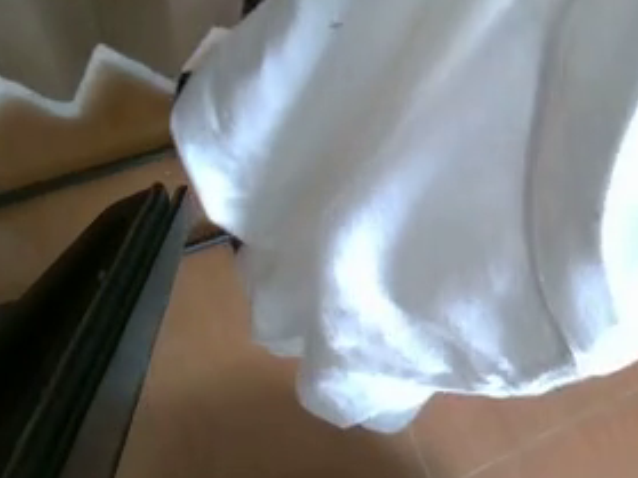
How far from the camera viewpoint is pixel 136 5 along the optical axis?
1.072 metres

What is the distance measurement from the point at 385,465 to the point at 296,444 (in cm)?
14.8

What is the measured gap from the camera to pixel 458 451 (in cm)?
121.7

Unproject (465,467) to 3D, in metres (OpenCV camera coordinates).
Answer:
(0.242, 0.377, 1.213)

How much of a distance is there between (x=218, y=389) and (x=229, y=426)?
59mm

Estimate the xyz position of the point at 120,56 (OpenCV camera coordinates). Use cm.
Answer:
(-31.5, -29.3, 123.3)

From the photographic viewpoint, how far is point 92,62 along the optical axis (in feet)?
4.042

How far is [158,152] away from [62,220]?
18.4 cm

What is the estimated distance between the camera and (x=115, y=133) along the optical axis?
1.262 m

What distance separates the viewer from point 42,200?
1215 mm

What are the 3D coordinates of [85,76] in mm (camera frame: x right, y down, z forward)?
(-371, -261, 1242)

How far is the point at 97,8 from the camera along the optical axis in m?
1.091

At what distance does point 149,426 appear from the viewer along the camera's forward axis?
1152 millimetres

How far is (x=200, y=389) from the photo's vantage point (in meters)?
1.180

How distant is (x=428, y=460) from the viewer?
1.206m

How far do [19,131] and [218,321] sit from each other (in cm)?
43.6
